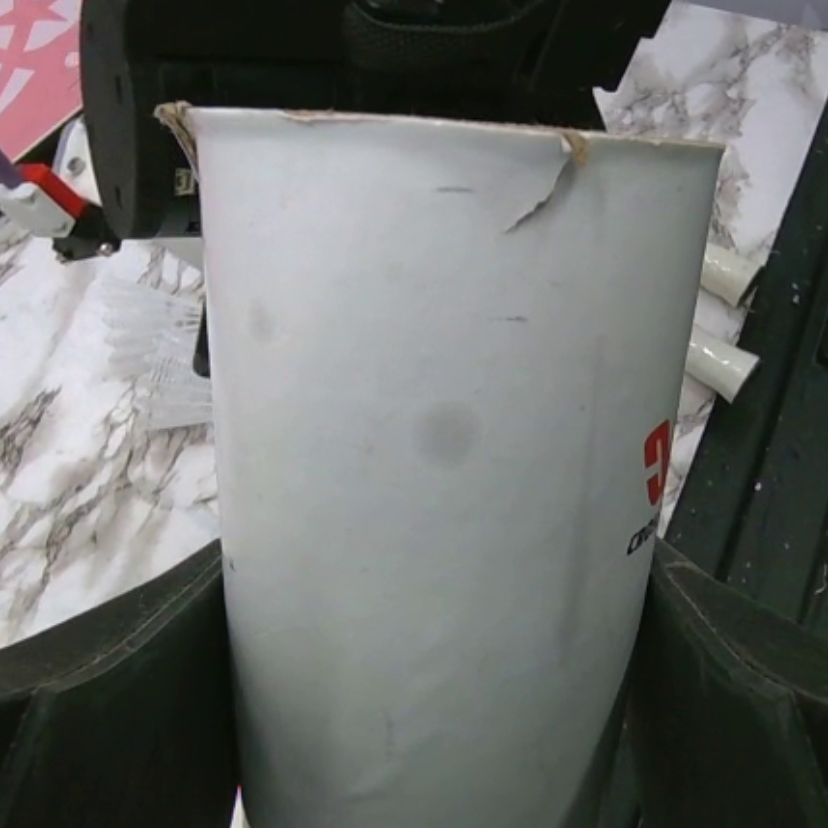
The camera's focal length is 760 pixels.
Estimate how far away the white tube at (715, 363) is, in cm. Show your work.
Actual size ≈ 2.8 cm
Endpoints: (706, 384), (727, 341)
Size in pixels = √((727 − 706)² + (384 − 341)²) = 48 px
Distance = focal length × actual size / size in pixels = 760 × 2.8 / 48 = 44.3 cm
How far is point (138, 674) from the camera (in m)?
0.083
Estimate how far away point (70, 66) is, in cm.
60.8
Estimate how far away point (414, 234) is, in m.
0.071
